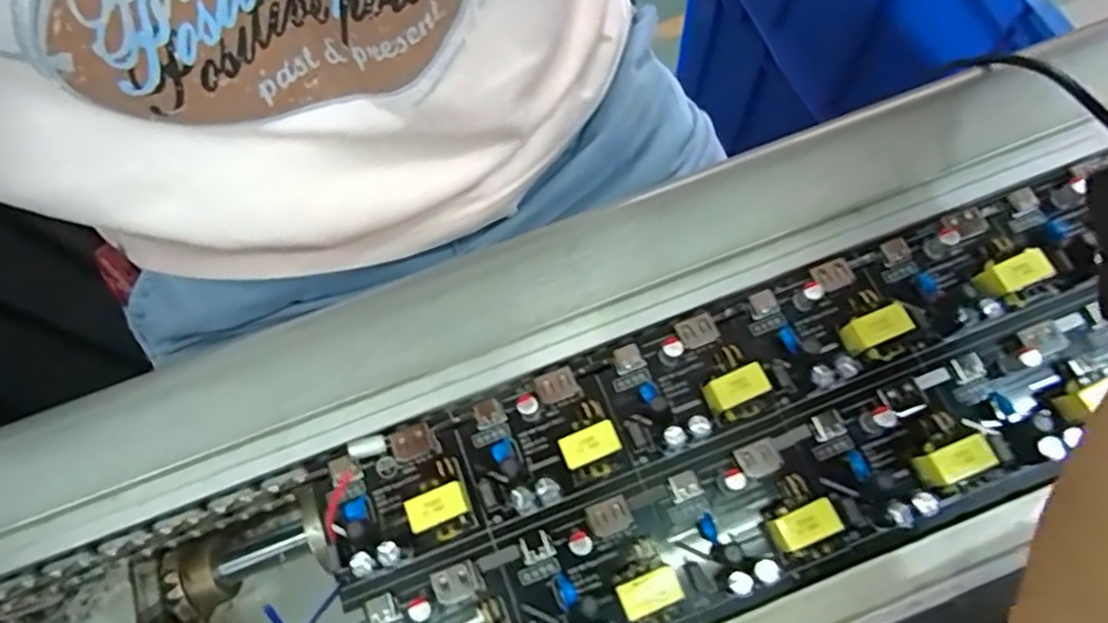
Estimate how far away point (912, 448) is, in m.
0.202
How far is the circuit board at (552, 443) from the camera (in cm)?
21.9
